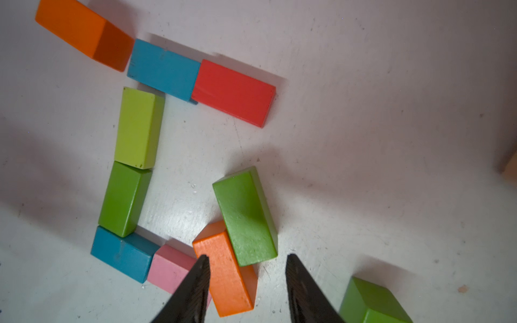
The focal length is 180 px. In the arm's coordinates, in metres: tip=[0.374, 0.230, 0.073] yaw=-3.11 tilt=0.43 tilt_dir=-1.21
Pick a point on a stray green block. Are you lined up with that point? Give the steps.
Stray green block: pixel (243, 215)
Spot straight below the gripper: (257, 235)
Gap right in the picture ≈ -0.010 m
Gap up in the picture ≈ 0.012 m
Picture right, in the arm's axes = (cos(yaw), sin(yaw)) = (cos(-3.11), sin(-3.11)) = (-1.000, -0.032)
Picture up, in the arm's axes = (-sin(yaw), cos(yaw)) = (0.032, -1.000)
Move = gap right × picture right + gap up × picture up = -0.010 × (-1.000, -0.032) + 0.012 × (0.032, -1.000) = (0.010, -0.012) m
Goal = tip + move = (0.374, 0.230) + (0.010, -0.012) = (0.384, 0.218) m
Length of the move = √(0.010² + (-0.012)²) = 0.016 m
Lined up (within 0.02 m)? 0.016 < 0.02, so yes
